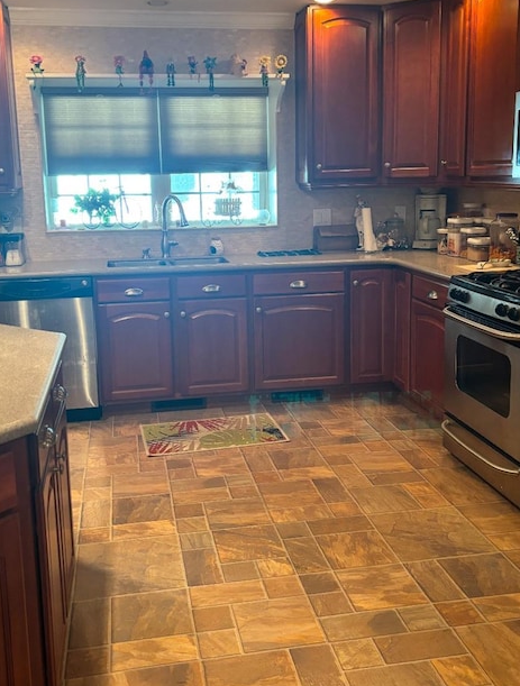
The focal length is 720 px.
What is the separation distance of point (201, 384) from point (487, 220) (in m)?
2.00

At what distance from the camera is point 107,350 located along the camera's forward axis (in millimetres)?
4276

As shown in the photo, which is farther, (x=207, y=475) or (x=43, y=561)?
(x=207, y=475)

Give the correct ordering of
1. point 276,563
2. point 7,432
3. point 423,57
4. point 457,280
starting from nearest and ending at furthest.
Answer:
point 7,432, point 276,563, point 457,280, point 423,57

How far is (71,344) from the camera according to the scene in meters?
4.22

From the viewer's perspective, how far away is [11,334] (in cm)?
248

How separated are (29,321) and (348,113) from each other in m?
2.32

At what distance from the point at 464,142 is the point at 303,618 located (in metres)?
2.85

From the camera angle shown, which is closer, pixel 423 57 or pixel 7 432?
pixel 7 432

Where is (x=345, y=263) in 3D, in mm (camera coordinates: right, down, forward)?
(525, -492, 4442)

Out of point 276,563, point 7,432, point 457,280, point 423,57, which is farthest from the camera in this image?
point 423,57

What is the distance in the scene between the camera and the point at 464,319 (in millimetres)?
3414

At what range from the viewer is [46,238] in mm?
4670

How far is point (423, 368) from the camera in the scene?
4188 mm

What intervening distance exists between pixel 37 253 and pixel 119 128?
968 mm

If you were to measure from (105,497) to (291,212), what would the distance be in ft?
8.09

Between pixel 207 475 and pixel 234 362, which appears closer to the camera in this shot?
pixel 207 475

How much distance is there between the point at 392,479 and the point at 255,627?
1290 mm

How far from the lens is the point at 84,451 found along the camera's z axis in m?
3.88

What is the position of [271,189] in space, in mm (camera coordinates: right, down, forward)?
(77, -1059, 4930)

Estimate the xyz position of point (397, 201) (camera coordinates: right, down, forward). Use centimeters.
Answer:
(95, -99, 501)

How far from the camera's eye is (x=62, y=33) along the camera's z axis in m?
4.38

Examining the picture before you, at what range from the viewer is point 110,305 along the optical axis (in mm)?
4221
